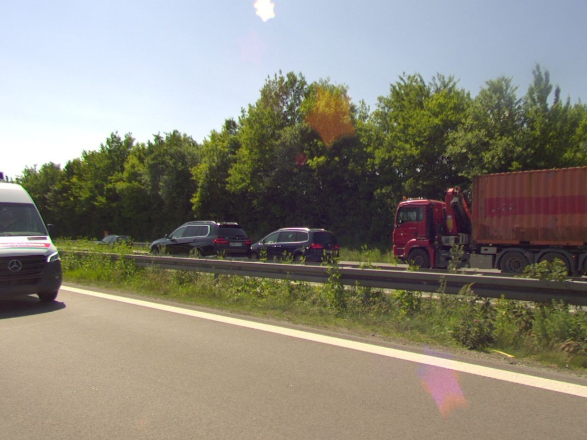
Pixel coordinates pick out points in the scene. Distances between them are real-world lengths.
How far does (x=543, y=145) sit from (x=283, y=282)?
2311 centimetres

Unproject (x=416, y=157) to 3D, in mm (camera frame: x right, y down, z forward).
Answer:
(8421, -4137, 32044)

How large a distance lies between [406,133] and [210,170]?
2134 centimetres

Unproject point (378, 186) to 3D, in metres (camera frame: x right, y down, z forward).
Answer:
(6.37, -2.43, 35.18)

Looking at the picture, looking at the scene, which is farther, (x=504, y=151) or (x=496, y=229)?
(x=504, y=151)

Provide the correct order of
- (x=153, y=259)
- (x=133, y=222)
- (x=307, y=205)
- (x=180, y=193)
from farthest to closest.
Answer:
(x=133, y=222)
(x=180, y=193)
(x=307, y=205)
(x=153, y=259)

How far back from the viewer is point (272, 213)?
43.8 metres

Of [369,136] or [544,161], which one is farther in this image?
[369,136]

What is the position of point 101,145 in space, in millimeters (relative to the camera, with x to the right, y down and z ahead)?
(-27262, -10345, 70001)

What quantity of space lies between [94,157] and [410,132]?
51.0 metres

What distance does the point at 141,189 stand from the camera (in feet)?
193

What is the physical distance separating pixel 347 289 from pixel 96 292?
19.8ft

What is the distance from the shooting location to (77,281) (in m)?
14.3

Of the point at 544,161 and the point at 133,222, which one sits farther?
the point at 133,222

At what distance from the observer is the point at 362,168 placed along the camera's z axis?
36.2 metres

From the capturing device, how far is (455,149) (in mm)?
29042

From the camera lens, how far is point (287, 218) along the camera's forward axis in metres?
41.5

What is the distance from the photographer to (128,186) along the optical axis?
59.7 meters

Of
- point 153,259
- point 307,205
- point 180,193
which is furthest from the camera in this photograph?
point 180,193

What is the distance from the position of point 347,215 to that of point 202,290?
93.5 ft

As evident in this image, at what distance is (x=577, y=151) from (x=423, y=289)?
967 inches

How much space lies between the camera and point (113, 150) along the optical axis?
66.0 m

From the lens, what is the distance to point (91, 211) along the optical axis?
68.5 metres
